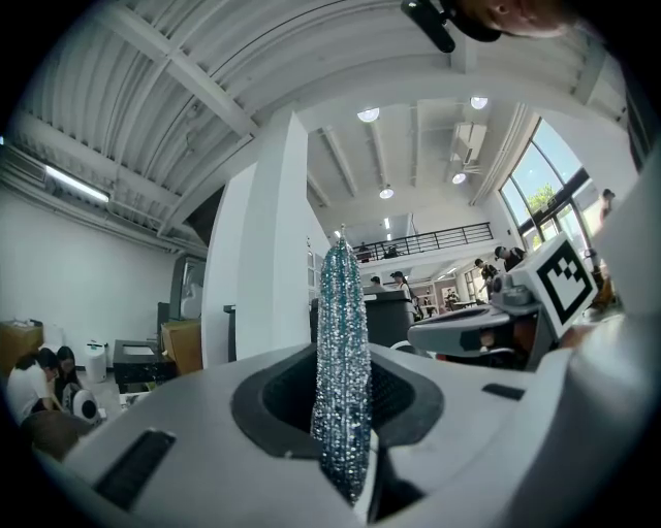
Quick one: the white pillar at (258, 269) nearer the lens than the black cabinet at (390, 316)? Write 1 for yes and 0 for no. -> 1
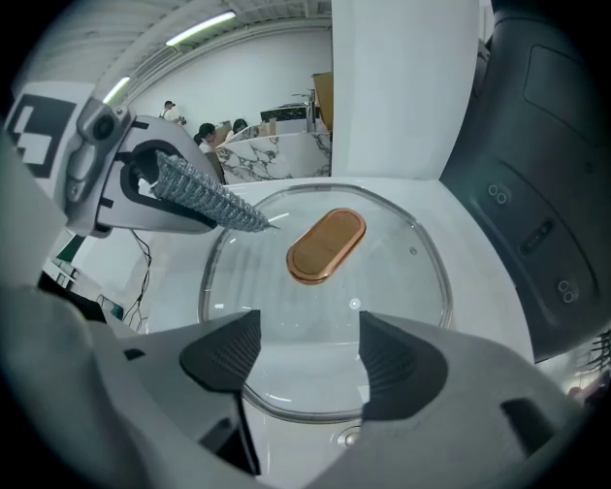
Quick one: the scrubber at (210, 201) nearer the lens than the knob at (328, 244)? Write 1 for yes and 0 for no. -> 1
